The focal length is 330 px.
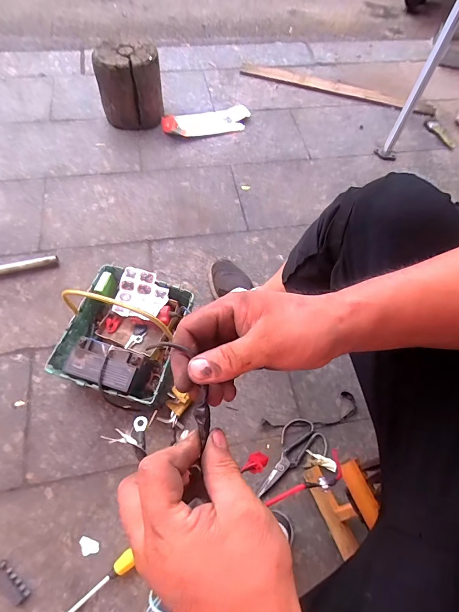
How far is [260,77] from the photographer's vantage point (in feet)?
4.931

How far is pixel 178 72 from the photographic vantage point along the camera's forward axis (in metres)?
1.497

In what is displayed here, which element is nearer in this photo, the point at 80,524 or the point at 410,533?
the point at 410,533

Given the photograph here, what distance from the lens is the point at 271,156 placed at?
123.5 cm

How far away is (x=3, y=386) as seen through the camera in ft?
2.475

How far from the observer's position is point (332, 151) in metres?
1.294

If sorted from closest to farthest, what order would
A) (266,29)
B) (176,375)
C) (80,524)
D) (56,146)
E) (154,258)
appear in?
(176,375), (80,524), (154,258), (56,146), (266,29)

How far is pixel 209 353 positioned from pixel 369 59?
6.764ft

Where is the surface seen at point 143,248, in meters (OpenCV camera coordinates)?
(-0.251, -0.166, 0.983)

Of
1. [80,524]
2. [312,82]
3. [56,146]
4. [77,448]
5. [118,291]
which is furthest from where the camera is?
[312,82]

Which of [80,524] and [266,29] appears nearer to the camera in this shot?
[80,524]

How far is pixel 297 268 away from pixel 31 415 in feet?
2.156

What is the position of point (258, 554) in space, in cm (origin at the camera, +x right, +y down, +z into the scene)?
(1.7, 14.5, 18.4)

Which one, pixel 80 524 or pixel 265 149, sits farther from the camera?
pixel 265 149

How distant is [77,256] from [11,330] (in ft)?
0.852

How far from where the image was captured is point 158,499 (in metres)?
0.195

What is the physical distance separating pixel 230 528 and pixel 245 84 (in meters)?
1.686

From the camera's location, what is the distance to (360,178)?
47.73 inches

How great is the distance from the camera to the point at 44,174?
1.118 m

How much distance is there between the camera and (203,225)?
1020 mm

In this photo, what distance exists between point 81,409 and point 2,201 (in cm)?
73.6

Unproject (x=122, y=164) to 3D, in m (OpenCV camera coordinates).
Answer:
(-0.365, -0.478, 1.156)

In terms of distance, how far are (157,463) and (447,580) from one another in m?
0.271
